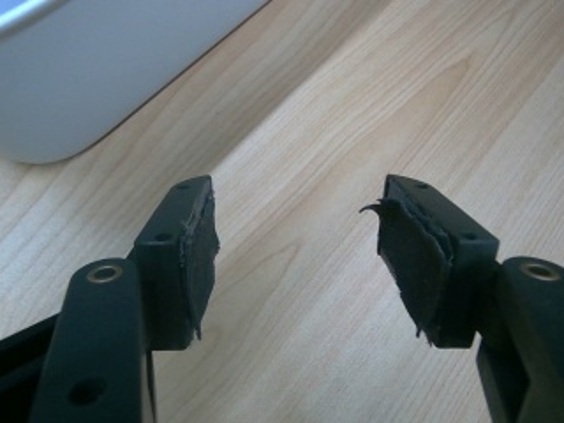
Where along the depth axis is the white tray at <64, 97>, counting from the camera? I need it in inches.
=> Around 4.9 in.
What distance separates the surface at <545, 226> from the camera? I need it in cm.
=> Roughly 19.0 cm.
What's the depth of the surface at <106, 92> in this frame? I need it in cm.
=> Roughly 14.1 cm from the viewpoint.
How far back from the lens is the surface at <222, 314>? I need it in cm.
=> Depth: 15.4 cm.
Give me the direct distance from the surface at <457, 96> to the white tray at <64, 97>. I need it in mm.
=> That's roughly 185 mm.
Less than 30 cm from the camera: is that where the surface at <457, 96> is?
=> Yes.
